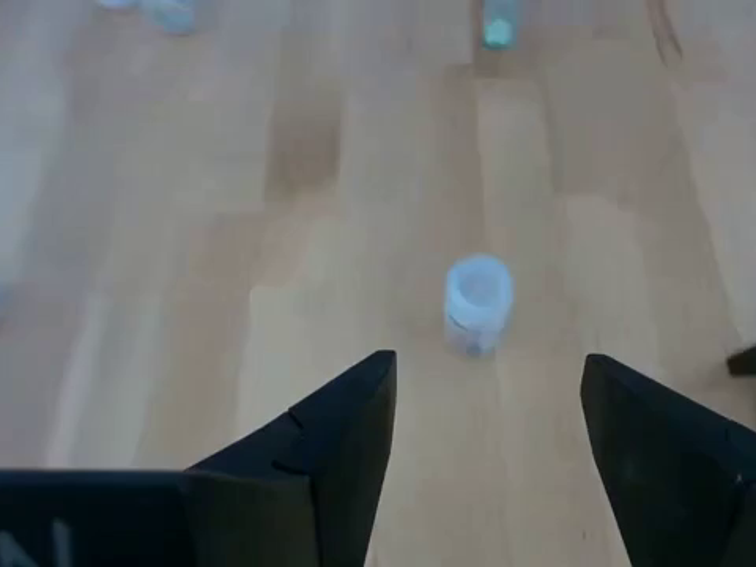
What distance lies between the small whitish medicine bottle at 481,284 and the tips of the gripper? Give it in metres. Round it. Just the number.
0.13

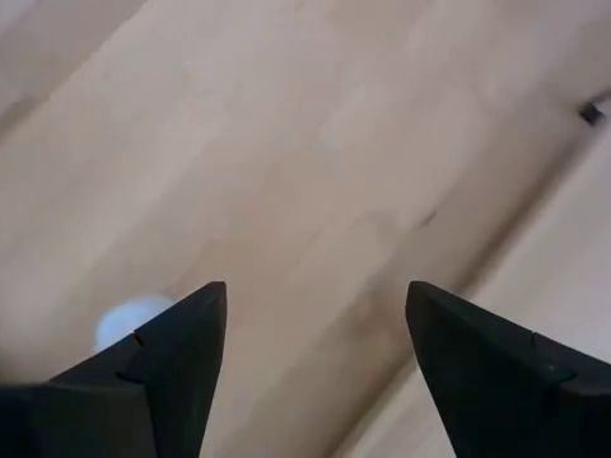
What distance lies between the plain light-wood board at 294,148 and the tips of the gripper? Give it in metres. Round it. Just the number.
0.19

